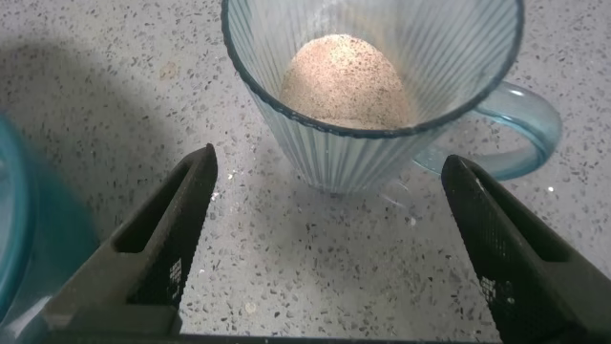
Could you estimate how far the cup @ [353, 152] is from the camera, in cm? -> 8.9 cm.
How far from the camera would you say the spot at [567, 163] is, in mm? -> 178 mm.
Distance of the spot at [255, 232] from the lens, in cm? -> 17.7 cm.
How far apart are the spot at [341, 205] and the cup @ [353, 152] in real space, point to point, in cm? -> 9.3 cm.
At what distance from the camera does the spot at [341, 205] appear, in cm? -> 17.8 cm.
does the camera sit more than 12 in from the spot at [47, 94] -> No.
